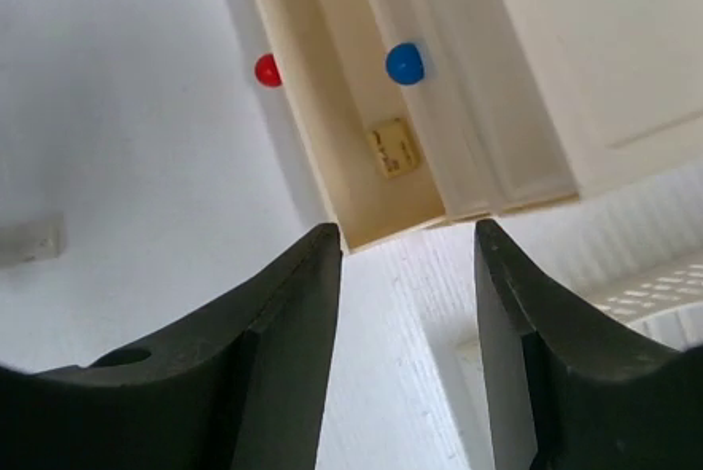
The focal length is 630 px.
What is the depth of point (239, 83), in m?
0.388
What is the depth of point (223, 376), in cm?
6.7
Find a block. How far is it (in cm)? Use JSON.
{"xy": [5, 242], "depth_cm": 34.2}
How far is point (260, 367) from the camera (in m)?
0.078
